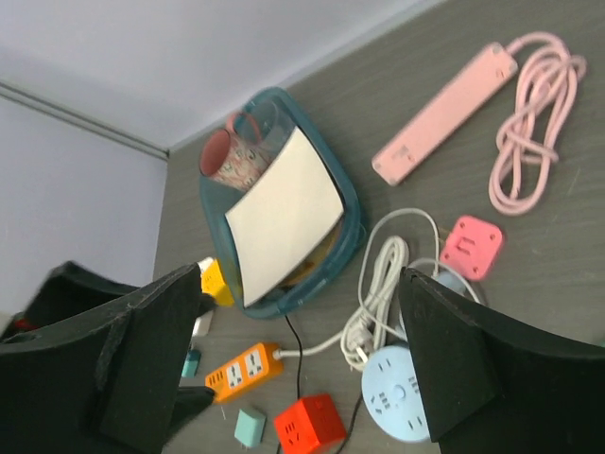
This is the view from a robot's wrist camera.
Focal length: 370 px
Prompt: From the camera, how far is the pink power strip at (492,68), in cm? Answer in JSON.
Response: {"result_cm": 42.5}

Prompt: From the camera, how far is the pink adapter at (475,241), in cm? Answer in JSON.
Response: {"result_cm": 41.2}

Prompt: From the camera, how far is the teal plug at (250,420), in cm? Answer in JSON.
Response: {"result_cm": 55.4}

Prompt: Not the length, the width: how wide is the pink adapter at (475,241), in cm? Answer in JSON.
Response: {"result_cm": 5.7}

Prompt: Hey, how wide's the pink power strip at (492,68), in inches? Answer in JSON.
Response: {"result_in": 1.8}

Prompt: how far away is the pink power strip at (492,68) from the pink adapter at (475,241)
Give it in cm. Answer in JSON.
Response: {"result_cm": 20.2}

